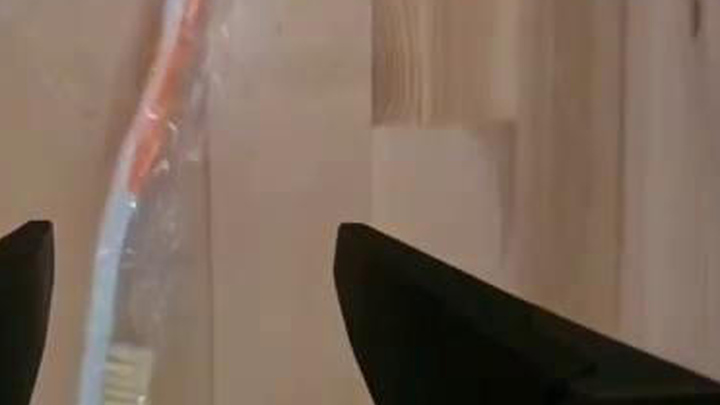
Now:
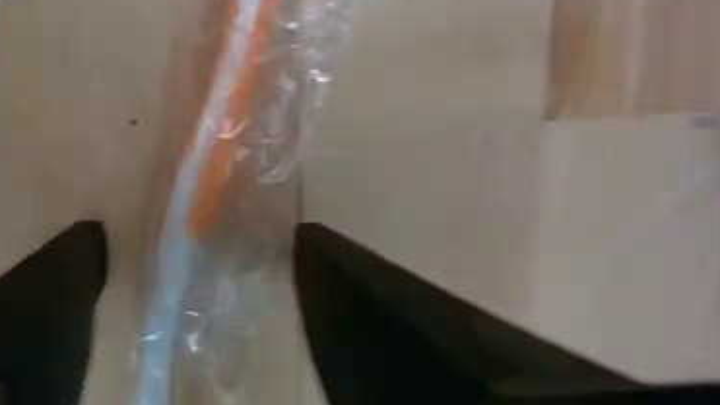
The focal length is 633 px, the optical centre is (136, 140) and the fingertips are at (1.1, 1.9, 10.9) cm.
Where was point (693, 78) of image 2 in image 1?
[466, 98]
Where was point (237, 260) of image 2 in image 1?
[163, 216]
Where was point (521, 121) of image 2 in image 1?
[354, 127]
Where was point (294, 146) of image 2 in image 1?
[203, 136]
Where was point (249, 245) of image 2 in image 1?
[171, 206]
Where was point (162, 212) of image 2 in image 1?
[110, 175]
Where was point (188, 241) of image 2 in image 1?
[129, 195]
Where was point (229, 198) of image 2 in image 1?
[158, 163]
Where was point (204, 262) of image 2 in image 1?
[139, 213]
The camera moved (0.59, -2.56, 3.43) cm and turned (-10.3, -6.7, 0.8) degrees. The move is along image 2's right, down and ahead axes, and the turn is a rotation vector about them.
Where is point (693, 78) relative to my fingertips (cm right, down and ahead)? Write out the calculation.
In image 1: (466, 98)
Lens distortion: small
Without the rotation = (466, 98) rotated by (10.3, 6.7, -0.8) degrees = (578, -32)
Disparity in x = 578 - 693 = -115 px
Pixels from centre = 578 - 136 = 442 px
Depth = (focal length * move right - pixels from centre * move ahead) / disparity = (633 * 0.59 - 442 * 3.43) / (-115) = (373.47 - 1516.06) / (-115) = -1142.59 / (-115) = 9.9 cm
Right of the camera = (x - centre x) * depth / focal length = (693 - 136) * 9.9 / 633 = 8.7 cm
Down from the camera = (y - centre y) * depth / focal length = (78 - 140) * 9.9 / 633 = -1.0 cm
From the fingertips = (right, down, depth) - fingertips = (8.7, -1.0, 9.9) - (1.1, 1.9, 10.9) = (7.6, -2.9, -1.0) cm
Would the fingertips close on that exact spot? no
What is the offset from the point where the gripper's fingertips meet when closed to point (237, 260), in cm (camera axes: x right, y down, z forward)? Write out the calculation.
In image 1: (163, 216)
Lens distortion: small
Without the rotation = (163, 216) rotated by (10.3, 6.7, -0.8) degrees = (238, 101)
Disparity in y = 101 - 260 = -159 px
Pixels from centre = 101 - 140 = -39 px
Depth = (focal length * move down - pixels from centre * move ahead) / disparity = (633 * (-2.56) - (-39) * 3.43) / (-159) = (-1620.48 - (-133.77)) / (-159) = -1486.71 / (-159) = 9.4 cm
Right of the camera = (x - centre x) * depth / focal length = (237 - 136) * 9.4 / 633 = 1.5 cm
Down from the camera = (y - centre y) * depth / focal length = (260 - 140) * 9.4 / 633 = 1.8 cm
From the fingertips = (right, down, depth) - fingertips = (1.5, 1.8, 9.4) - (1.1, 1.9, 10.9) = (0.4, -0.1, -1.5) cm
Would the fingertips close on that exact spot? yes
